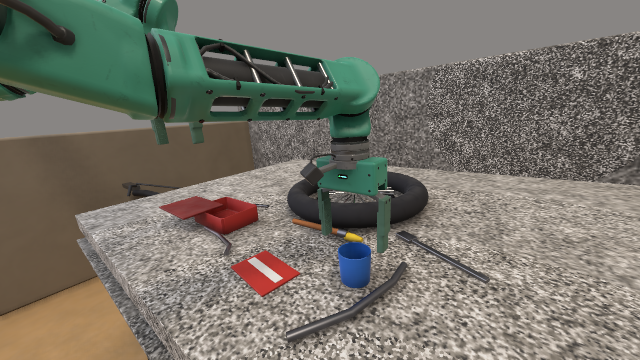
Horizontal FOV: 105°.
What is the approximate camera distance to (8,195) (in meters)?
1.532

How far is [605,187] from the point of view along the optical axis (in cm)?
82.7

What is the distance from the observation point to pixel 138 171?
2.044m

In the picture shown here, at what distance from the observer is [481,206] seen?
745 mm

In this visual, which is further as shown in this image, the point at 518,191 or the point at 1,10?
the point at 518,191

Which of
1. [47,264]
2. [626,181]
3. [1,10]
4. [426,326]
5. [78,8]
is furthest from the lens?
[47,264]

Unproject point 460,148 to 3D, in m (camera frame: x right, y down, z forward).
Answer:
(0.873, -0.196, 1.526)

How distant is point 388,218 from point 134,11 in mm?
569

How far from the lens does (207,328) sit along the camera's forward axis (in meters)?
0.372

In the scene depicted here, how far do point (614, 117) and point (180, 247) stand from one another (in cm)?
181.4

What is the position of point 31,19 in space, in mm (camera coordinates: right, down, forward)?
(-175, -97, 149)

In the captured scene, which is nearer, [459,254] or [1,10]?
[1,10]

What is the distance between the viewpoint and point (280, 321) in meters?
0.375

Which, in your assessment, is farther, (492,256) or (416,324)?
(492,256)

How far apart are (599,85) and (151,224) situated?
192.6 centimetres

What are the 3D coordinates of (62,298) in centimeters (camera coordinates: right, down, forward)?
(-177.9, 81.9, 169.7)

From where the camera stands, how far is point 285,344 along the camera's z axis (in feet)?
1.105

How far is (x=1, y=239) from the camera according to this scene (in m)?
1.529

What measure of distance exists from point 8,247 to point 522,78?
125.19 inches

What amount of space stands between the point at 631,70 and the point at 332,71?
5.050 feet

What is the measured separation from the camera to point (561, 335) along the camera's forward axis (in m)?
0.322

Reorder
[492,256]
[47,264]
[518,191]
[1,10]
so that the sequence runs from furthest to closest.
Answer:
[47,264] > [518,191] > [492,256] > [1,10]

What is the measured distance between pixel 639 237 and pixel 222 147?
272.9 centimetres
